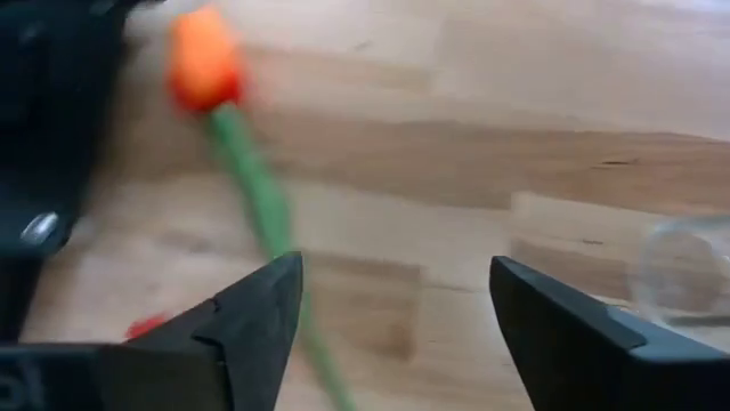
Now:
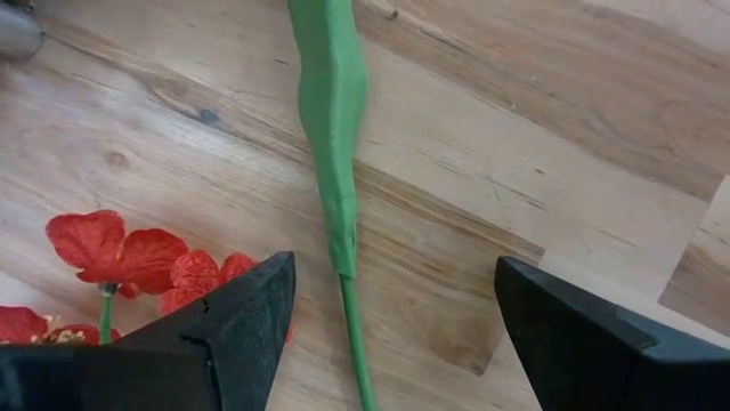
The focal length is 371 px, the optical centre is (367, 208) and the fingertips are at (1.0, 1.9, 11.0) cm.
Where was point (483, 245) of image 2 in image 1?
[382, 277]
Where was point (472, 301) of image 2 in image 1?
[388, 314]
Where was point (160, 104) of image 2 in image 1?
[170, 248]
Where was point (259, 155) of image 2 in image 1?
[231, 263]
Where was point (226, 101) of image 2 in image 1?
[207, 235]
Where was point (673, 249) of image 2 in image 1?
[501, 242]
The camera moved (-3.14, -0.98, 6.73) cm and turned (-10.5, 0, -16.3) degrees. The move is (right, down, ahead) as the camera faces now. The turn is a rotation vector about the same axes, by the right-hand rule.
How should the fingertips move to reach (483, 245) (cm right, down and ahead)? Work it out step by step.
Match in image 1: (382, 277)
Lens distortion: small
Corrected for the turn = (382, 277) rotated by (10.5, 0, 16.3) degrees = (372, 211)
Shift in x = 372 - 483 = -111 px
Pixels from centre = 372 - 367 = 5 px
Depth = (focal length × move right - pixels from centre × move ahead) / shift = (371 × (-3.14) - 5 × 6.73) / (-111) = (-1164.94 - 33.65) / (-111) = -1198.59 / (-111) = 10.8 cm
Right of the camera = (x - centre x) × depth / focal length = (483 - 367) × 10.8 / 371 = 3.4 cm
Down from the camera = (y - centre y) × depth / focal length = (245 - 208) × 10.8 / 371 = 1.1 cm
Offset = (right, down, depth) - fingertips = (3.4, 1.1, 10.8) - (1.0, 1.9, 11.0) = (2.4, -0.8, -0.2) cm
Would the fingertips close on that exact spot? maybe
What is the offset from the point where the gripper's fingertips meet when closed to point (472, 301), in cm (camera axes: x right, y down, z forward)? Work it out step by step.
Match in image 1: (388, 314)
Lens distortion: small
Corrected for the turn = (388, 314) rotated by (10.5, 0, 16.3) degrees = (367, 246)
Shift in x = 367 - 472 = -105 px
Pixels from centre = 367 - 367 = 0 px
Depth = (focal length × move right - pixels from centre × move ahead) / shift = (371 × (-3.14) - 0 × 6.73) / (-105) = (-1164.94 - 0) / (-105) = -1164.94 / (-105) = 11.1 cm
Right of the camera = (x - centre x) × depth / focal length = (472 - 367) × 11.1 / 371 = 3.1 cm
Down from the camera = (y - centre y) × depth / focal length = (301 - 208) × 11.1 / 371 = 2.8 cm
Offset = (right, down, depth) - fingertips = (3.1, 2.8, 11.1) - (1.0, 1.9, 11.0) = (2.1, 0.9, 0.1) cm
Would the fingertips close on that exact spot? maybe
